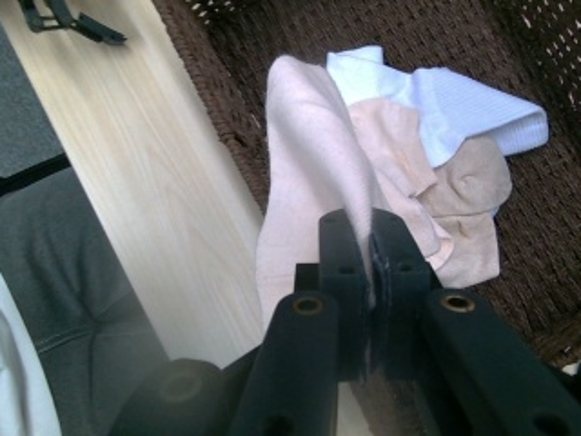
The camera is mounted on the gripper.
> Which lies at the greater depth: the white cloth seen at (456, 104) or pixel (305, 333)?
It's the white cloth seen at (456, 104).
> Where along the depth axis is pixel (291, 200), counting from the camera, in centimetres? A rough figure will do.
Roughly 15 centimetres from the viewpoint.
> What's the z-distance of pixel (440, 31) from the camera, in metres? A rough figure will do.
The depth is 0.34 metres.
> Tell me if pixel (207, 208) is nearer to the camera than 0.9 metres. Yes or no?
yes
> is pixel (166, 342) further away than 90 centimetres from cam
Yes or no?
no
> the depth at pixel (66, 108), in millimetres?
I'd estimate 391 millimetres.
